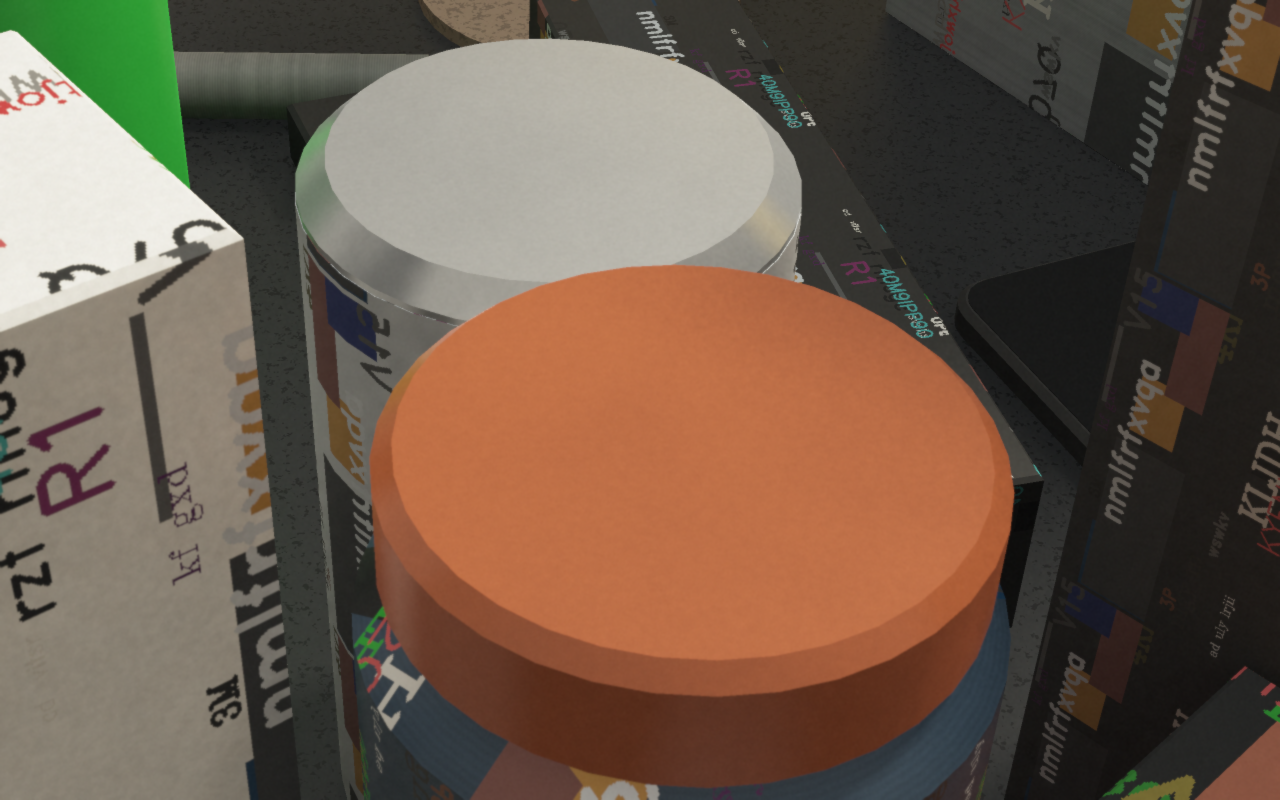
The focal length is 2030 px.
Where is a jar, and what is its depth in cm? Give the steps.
Pixel: (681, 553)
Opposite edges: (374, 532), (1009, 532)
Apparent size = 1009 - 374 = 635 px
True size ≈ 5.4 cm
Distance = focal length × true size / apparent size = 2030 × 5.4 / 635 = 17.3 cm
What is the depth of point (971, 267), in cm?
45.8
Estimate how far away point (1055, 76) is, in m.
0.500
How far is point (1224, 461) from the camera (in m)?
0.254
